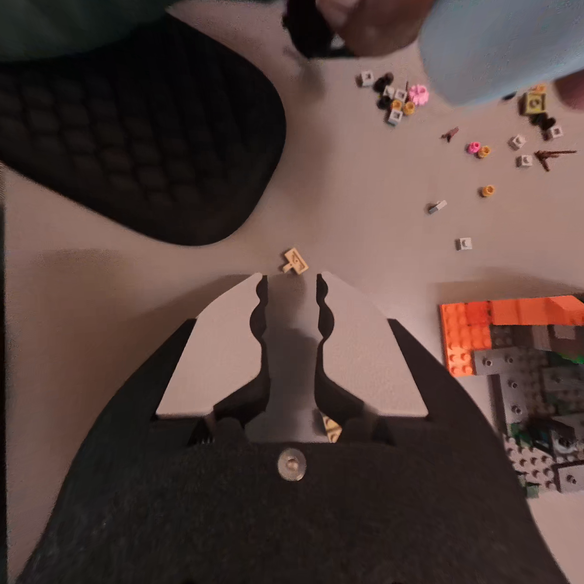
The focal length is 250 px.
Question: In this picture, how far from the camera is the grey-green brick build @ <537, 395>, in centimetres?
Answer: It's roughly 17 centimetres from the lens.

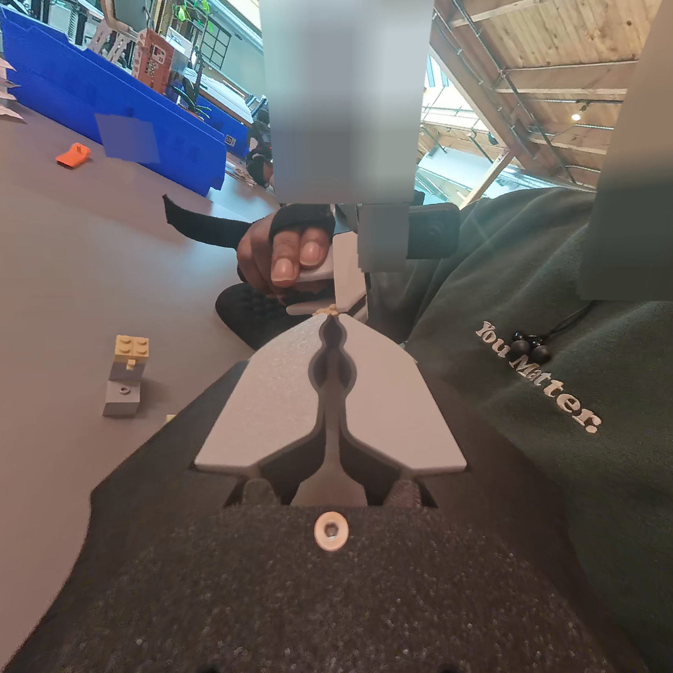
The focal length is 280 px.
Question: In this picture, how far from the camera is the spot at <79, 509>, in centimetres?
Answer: It's roughly 13 centimetres from the lens.

